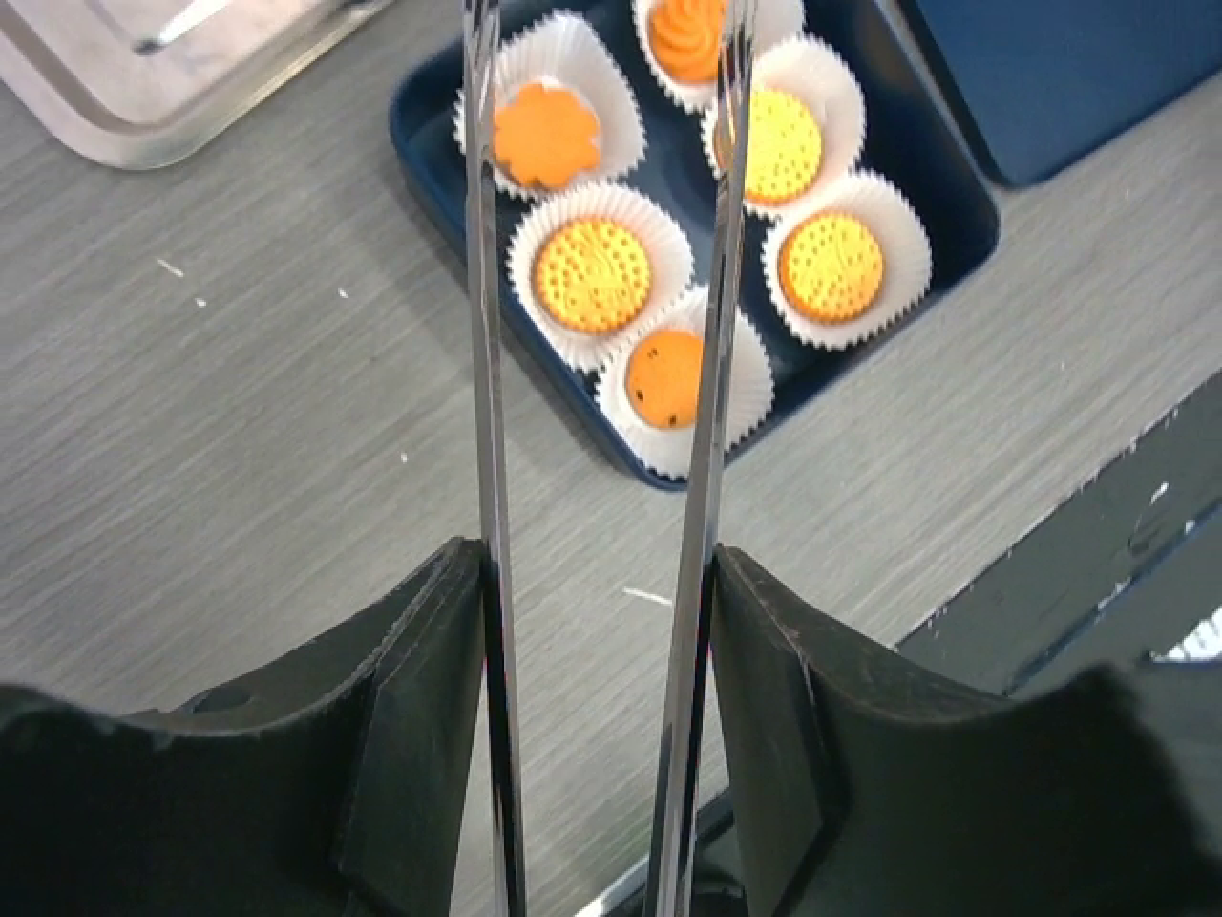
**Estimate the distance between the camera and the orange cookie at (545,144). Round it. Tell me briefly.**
Around 12 inches.

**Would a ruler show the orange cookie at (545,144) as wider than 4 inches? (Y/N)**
N

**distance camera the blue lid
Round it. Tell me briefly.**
Around 14 inches.

